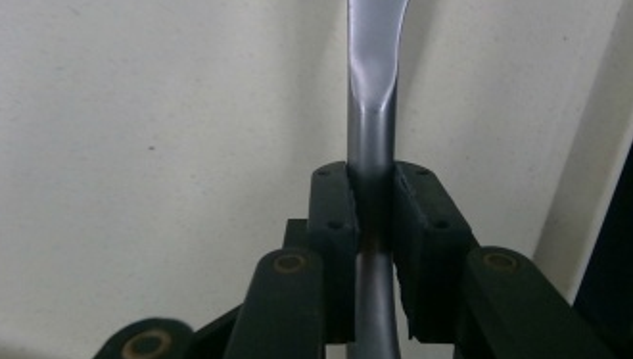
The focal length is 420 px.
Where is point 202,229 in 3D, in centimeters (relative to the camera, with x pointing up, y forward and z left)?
(-1.6, 13.4, 3.6)

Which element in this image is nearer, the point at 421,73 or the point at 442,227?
the point at 442,227

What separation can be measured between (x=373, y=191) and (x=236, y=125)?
5.6 cm

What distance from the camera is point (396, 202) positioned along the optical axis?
9.0 cm

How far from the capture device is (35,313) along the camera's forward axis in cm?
13.7

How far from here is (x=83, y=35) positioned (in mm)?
127

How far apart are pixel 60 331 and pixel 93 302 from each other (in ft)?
0.05

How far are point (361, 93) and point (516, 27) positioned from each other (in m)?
0.07

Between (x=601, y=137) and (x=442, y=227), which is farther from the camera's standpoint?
(x=601, y=137)

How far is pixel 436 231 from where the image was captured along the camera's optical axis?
71 mm

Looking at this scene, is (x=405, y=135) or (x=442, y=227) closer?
(x=442, y=227)

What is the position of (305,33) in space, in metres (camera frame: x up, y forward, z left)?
(0.044, 0.125, 0.003)

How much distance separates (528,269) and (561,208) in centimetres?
7.5

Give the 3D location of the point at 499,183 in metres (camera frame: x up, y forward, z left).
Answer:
(-0.001, 0.129, -0.058)

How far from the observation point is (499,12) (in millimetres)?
123

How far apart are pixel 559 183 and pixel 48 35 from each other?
0.16 metres

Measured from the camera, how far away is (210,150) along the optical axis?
0.13 meters

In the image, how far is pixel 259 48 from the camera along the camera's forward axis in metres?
0.13

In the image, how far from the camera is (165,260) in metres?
0.14

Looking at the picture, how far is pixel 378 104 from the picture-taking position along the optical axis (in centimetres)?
8.8

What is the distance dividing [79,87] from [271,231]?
0.239 ft
